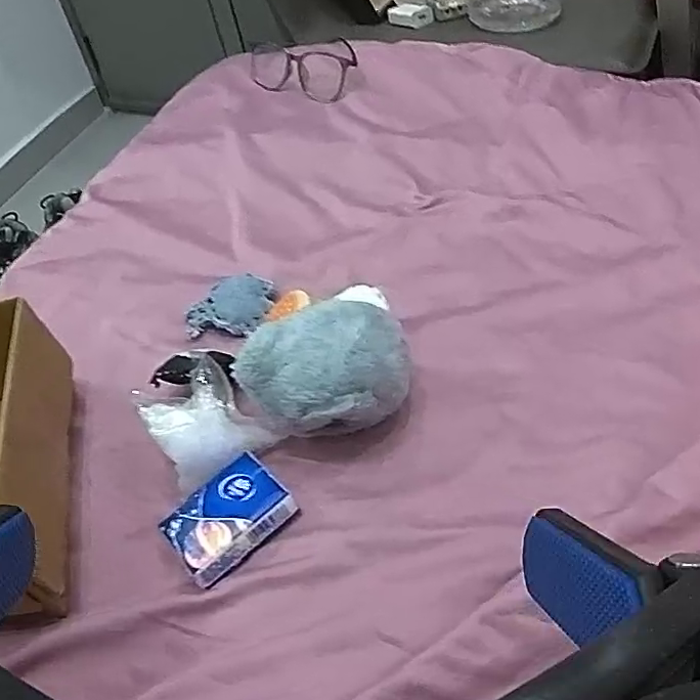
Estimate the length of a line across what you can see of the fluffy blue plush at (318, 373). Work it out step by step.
Real span ≈ 8.9 cm
Edge pixels: (253, 400), (405, 339)
Span in the image = sqrt((405 - 253)^2 + (400 - 339)^2) = 164 px
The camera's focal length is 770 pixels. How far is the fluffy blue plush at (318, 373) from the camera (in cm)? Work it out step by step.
Depth = focal length * real span / span in the image = 770 * 8.9 / 164 = 41.8 cm
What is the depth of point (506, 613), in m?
0.323
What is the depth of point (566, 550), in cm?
11.1
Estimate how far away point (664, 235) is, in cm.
47.9
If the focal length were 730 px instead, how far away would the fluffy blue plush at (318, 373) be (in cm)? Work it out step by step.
Depth = focal length * real span / span in the image = 730 * 8.9 / 164 = 39.6 cm
